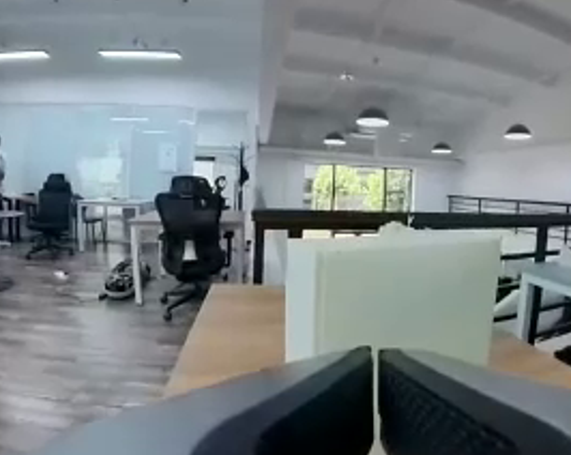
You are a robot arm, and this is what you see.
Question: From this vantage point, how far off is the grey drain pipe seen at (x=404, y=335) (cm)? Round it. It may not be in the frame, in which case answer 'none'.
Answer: none

Question: How far off is pixel (x=372, y=250) from whoever took this picture (cm)? Round it.
Answer: 26

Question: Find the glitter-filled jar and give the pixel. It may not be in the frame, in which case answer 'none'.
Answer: none

